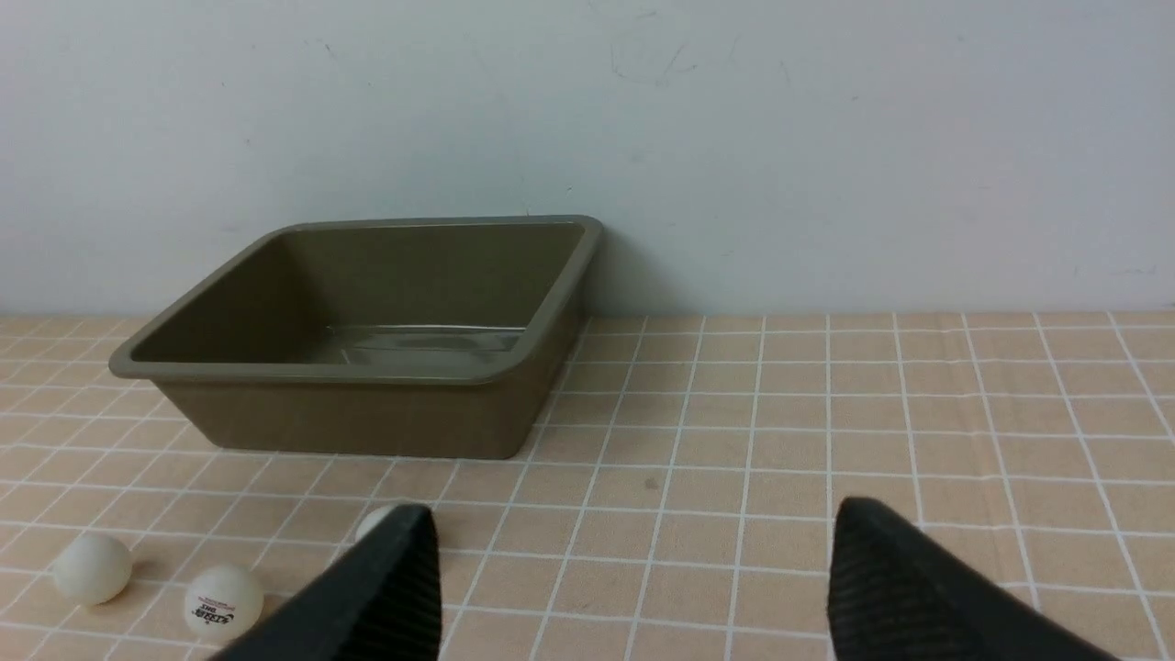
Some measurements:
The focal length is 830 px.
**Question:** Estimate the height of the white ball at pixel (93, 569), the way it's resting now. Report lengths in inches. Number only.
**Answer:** 1.3

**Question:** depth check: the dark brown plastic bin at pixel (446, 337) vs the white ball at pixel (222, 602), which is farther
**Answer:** dark brown plastic bin

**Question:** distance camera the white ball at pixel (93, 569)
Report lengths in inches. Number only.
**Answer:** 19.3

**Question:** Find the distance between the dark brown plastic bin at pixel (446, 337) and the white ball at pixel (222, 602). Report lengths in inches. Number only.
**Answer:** 12.2

